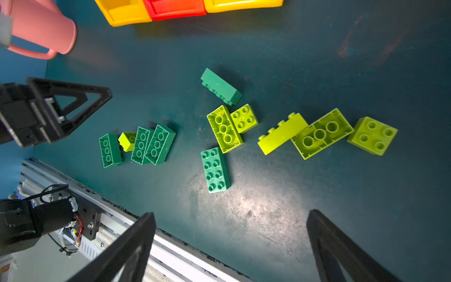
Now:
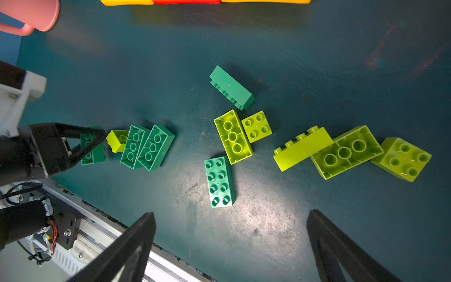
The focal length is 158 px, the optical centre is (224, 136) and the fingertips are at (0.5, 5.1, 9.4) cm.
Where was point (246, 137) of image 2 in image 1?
[235, 128]
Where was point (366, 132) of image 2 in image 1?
[338, 114]
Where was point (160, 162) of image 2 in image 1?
[164, 157]
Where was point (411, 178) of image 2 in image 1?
[380, 151]
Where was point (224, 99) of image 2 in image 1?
[215, 97]
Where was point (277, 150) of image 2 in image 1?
[261, 137]
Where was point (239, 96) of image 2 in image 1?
[226, 93]
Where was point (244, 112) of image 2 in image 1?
[233, 107]
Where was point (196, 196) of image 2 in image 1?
[196, 185]
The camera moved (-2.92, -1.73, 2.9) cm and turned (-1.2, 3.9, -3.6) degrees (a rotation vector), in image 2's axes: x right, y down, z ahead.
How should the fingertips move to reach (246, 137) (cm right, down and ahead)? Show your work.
In image 1: (235, 128)
Lens distortion: small
With the camera's turn undone = (235, 128) rotated by (1.2, -3.9, 3.6) degrees = (225, 125)
Shift in x = 225 - 246 = -21 px
Pixels from centre = 225 - 224 = 1 px
Depth = (focal length * move right - pixels from centre * move ahead) / shift = (158 * (-2.92) - 1 * 2.9) / (-21) = (-461.36 - 2.9) / (-21) = -464.26 / (-21) = 22.1 cm
Right of the camera = (x - centre x) * depth / focal length = (246 - 224) * 22.1 / 158 = 3.1 cm
Down from the camera = (y - centre y) * depth / focal length = (137 - 136) * 22.1 / 158 = 0.1 cm
Offset = (right, down, depth) - fingertips = (3.1, 0.1, 22.1) - (0.5, 5.1, 9.4) = (2.6, -5.0, 12.7) cm
If I closed now, would that point be between the fingertips? no
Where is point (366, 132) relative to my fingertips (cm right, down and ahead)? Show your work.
In image 1: (338, 114)
Lens distortion: small
With the camera's turn undone = (338, 114) rotated by (1.2, -3.9, 3.6) degrees = (324, 118)
Shift in x = 324 - 366 = -42 px
Pixels from centre = 324 - 224 = 100 px
Depth = (focal length * move right - pixels from centre * move ahead) / shift = (158 * (-2.92) - 100 * 2.9) / (-42) = (-461.36 - 290) / (-42) = -751.36 / (-42) = 17.9 cm
Right of the camera = (x - centre x) * depth / focal length = (366 - 224) * 17.9 / 158 = 16.1 cm
Down from the camera = (y - centre y) * depth / focal length = (132 - 136) * 17.9 / 158 = -0.5 cm
Offset = (right, down, depth) - fingertips = (16.1, -0.5, 17.9) - (0.5, 5.1, 9.4) = (15.6, -5.6, 8.5) cm
If I closed now, would that point be between the fingertips? no
